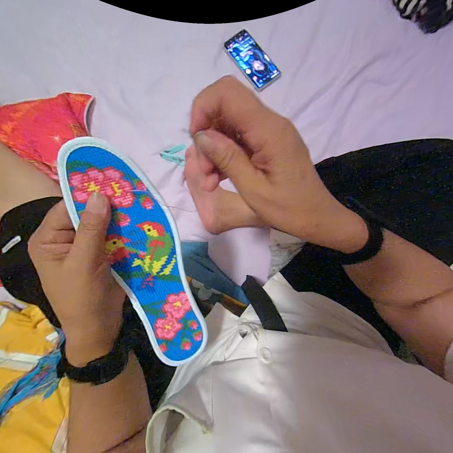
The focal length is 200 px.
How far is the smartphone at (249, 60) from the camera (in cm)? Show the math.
Edge pixels: (232, 36), (270, 84)
Physical size across the view ≈ 16.0 cm
Apparent size = sqrt((270 - 232)^2 + (84 - 36)^2) = 61 px
Depth = focal length * physical size / apparent size = 200 * 16.0 / 61 = 52.5 cm
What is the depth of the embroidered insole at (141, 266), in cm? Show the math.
Edge pixels: (68, 140), (203, 349)
Physical size across the view ≈ 24.8 cm
Apparent size = sqrt((203 - 68)^2 + (349 - 140)^2) = 249 px
Depth = focal length * physical size / apparent size = 200 * 24.8 / 249 = 19.9 cm
